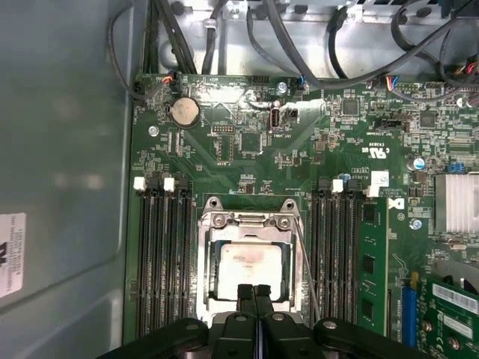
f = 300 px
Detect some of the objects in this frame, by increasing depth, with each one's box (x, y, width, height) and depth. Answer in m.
- black cable: [263, 0, 197, 90], 0.169 m
- green expansion card: [418, 279, 61, 79], 0.172 m
- black cable: [107, 1, 55, 99], 0.186 m
- silver heat sink: [436, 174, 43, 59], 0.206 m
- black cable: [391, 0, 49, 76], 0.210 m
- black cable: [439, 31, 40, 57], 0.212 m
- black cable: [391, 88, 71, 16], 0.215 m
- green computer motherboard: [123, 75, 356, 283], 0.218 m
- black cable: [326, 6, 22, 73], 0.226 m
- black cable: [156, 0, 42, 74], 0.228 m
- black cable: [153, 0, 37, 73], 0.232 m
- black cable: [142, 1, 11, 72], 0.234 m
- black cable: [150, 1, 9, 73], 0.237 m
- black cable: [201, 0, 27, 75], 0.238 m

